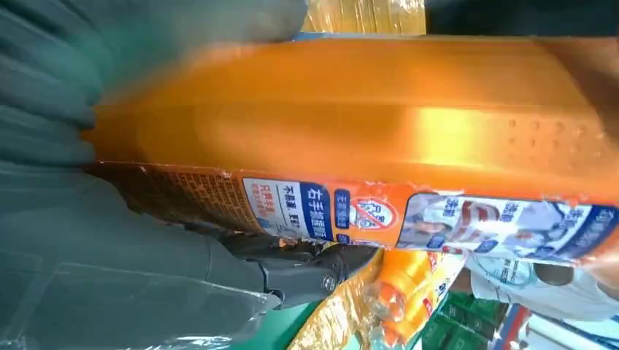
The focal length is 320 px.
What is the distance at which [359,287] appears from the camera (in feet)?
1.539

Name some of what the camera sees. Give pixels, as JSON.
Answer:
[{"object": "glossy orange plastic bottle", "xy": [380, 117]}]

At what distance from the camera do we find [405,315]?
51.2 centimetres

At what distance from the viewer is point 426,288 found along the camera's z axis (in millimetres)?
534

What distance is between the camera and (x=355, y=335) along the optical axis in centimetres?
52.6
